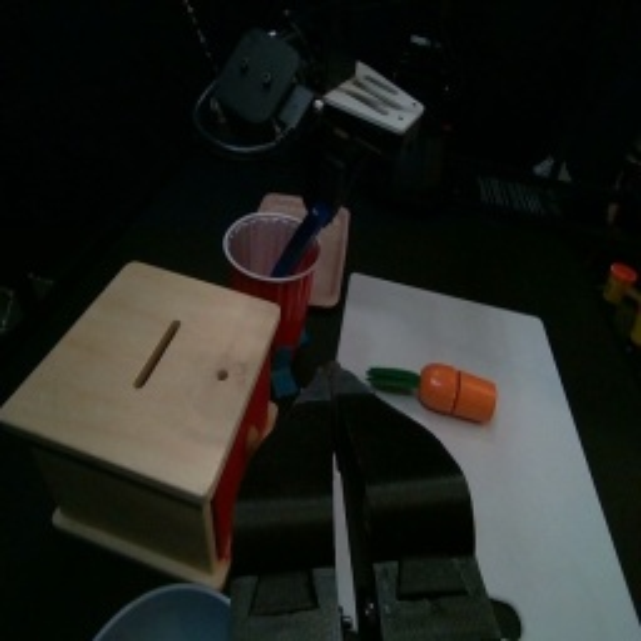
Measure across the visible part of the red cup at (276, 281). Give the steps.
Real size ≈ 8.0 cm
Edge pixels: (231, 281), (311, 281)
Size in pixels = 311 - 231 = 80 px
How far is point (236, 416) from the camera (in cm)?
28.0
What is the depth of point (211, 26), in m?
0.90
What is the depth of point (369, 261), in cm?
64.8
